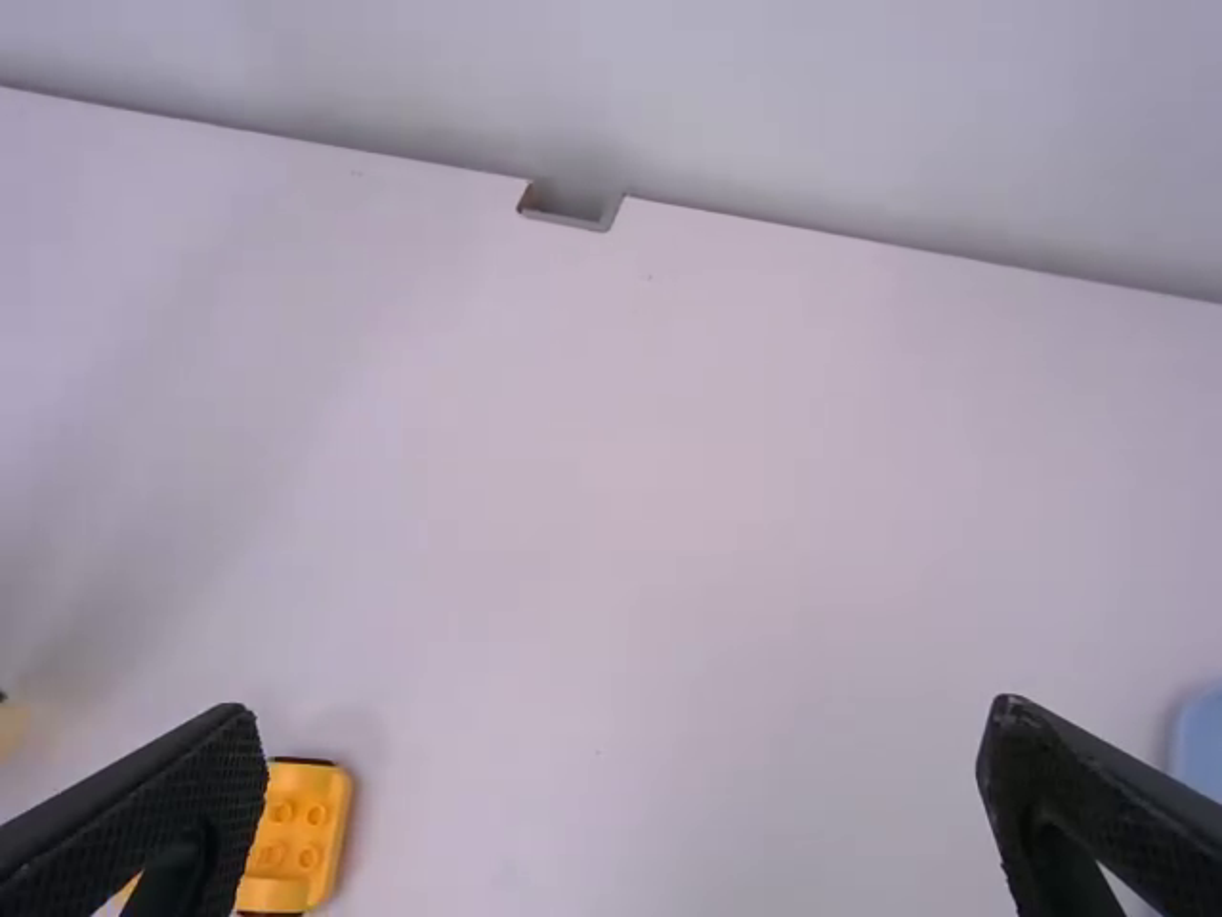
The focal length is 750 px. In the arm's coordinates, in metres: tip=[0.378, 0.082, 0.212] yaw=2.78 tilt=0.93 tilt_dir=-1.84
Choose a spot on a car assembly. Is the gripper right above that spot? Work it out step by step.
Car assembly: pixel (302, 826)
Where the gripper would land: (691, 819)
Offset right in the picture: about -0.162 m
Offset up in the picture: about -0.004 m
Picture right, in the arm's axes = (cos(yaw), sin(yaw)) = (cos(2.78), sin(2.78)) = (-0.935, 0.354)
Picture up, in the arm's axes = (-sin(yaw), cos(yaw)) = (-0.354, -0.935)
Move = offset right * picture right + offset up * picture up = -0.162 * (-0.935, 0.354) + (-0.004) * (-0.354, -0.935) = (0.153, -0.054) m
New position = tip + move = (0.378, 0.082) + (0.153, -0.054) = (0.531, 0.028) m
Length of the move = sqrt(0.153^2 + (-0.054)^2) = 0.162 m
Lined up (within 0.02 m)? 0.162 >= 0.02, so no
